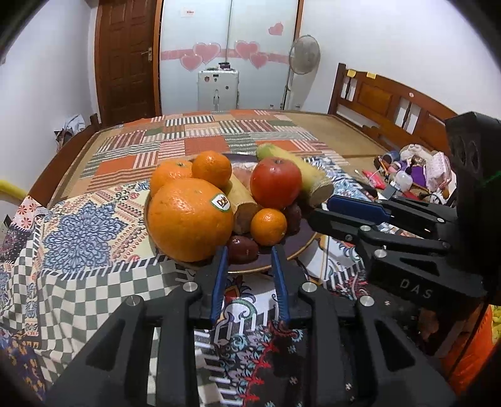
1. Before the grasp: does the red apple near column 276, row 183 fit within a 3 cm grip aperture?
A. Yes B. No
B
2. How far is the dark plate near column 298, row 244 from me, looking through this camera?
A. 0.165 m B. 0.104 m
A
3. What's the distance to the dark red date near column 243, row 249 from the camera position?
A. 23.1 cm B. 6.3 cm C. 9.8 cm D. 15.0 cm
D
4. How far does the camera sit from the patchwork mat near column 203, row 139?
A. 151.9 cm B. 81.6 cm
B
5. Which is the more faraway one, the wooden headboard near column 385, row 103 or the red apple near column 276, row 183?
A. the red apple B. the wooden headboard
B
